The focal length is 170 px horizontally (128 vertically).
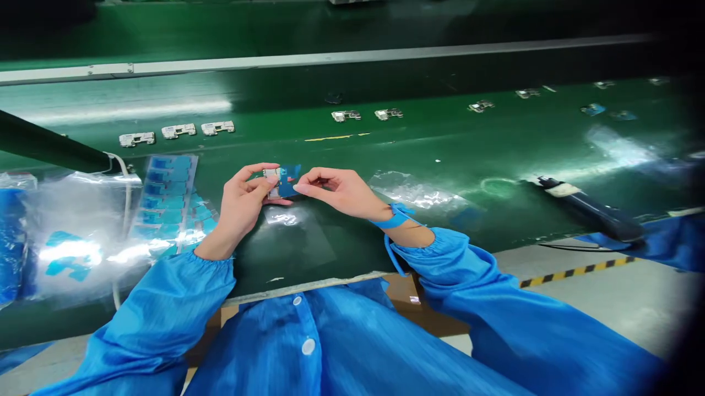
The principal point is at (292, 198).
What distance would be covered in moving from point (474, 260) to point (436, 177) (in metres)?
0.230

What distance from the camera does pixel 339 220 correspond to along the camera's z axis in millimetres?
339

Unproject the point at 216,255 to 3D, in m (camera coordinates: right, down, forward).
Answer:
(-0.107, 0.107, 0.241)

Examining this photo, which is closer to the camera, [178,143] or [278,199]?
[278,199]

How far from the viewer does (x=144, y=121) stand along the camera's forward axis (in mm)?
378

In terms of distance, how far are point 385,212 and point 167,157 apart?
0.421 metres

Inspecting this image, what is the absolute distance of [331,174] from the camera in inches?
9.55

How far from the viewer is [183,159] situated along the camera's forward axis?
0.351 m

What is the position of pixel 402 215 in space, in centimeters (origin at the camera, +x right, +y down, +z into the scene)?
(15.3, 3.4, 23.9)

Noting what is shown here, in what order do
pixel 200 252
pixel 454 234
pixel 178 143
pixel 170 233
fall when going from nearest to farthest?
pixel 200 252 → pixel 454 234 → pixel 170 233 → pixel 178 143

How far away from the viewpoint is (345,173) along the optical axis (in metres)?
0.239

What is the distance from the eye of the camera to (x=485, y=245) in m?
0.356

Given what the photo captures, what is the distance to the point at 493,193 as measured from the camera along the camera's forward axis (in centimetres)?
38.2

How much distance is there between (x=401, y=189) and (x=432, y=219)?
102mm

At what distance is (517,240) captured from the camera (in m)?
0.368

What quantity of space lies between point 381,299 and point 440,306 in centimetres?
18.1

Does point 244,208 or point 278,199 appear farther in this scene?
point 278,199

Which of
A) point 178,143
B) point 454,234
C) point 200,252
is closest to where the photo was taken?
point 200,252

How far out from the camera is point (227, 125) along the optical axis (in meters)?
0.385

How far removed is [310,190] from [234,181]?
4.45 inches

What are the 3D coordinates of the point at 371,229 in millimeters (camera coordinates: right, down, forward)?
(155, 83, 338)

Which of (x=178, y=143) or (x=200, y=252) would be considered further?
(x=178, y=143)

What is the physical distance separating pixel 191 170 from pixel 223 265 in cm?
24.9
